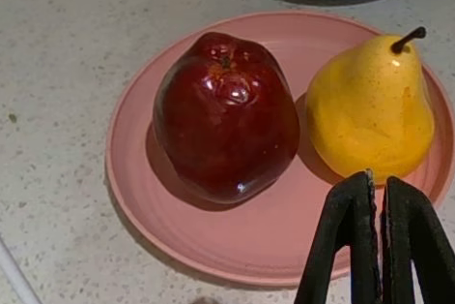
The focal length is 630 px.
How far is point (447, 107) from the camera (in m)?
0.37
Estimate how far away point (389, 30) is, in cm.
44.1
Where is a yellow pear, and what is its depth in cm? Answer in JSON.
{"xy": [369, 107], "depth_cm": 31.1}
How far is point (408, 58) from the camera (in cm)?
29.9
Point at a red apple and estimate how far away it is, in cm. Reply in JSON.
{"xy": [223, 114], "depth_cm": 29.7}
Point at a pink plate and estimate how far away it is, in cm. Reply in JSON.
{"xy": [244, 243], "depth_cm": 34.6}
